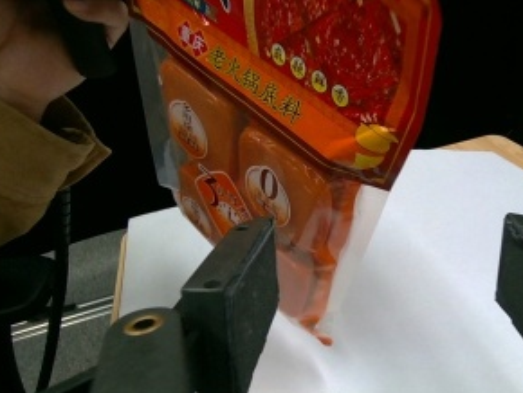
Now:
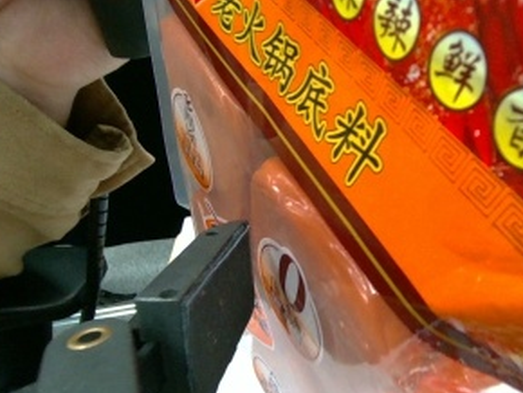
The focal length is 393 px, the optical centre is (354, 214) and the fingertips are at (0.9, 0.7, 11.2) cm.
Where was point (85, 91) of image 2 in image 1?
[52, 103]
